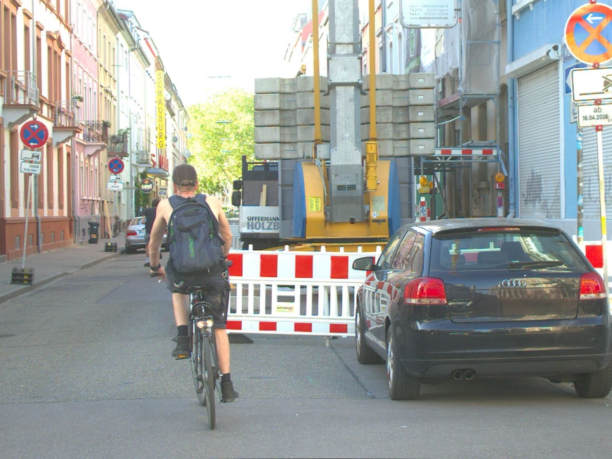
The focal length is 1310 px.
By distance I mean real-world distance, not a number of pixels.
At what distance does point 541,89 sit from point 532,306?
14535 mm

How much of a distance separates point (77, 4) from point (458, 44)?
27.8 metres

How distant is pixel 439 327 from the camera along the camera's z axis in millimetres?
9741

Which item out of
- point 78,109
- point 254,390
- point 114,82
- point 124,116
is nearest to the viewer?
point 254,390

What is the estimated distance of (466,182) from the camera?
3305 cm

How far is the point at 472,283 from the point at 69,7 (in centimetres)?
4208

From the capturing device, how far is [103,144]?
5790cm

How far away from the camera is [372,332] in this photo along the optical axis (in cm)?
1276

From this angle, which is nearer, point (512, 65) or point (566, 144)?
point (566, 144)

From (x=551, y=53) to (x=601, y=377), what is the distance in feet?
41.9

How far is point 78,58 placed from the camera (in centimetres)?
5149

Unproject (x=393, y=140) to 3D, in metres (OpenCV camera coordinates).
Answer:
(1.54, -1.57, 23.09)

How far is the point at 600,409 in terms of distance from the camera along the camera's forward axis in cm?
1015

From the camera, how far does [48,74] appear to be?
44789 mm

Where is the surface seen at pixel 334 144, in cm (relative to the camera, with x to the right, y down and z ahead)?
(51, -151, 2323)

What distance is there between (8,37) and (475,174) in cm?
1434

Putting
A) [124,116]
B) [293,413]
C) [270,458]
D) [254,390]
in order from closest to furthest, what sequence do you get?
[270,458] < [293,413] < [254,390] < [124,116]

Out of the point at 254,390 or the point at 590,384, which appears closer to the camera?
the point at 590,384

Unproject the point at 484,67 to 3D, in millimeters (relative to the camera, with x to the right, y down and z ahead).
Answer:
(4051, -3647, 29714)

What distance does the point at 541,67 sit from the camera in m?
22.9

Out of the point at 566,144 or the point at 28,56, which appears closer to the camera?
the point at 566,144

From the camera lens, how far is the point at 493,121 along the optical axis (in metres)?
28.9

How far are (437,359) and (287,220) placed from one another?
16.0 meters
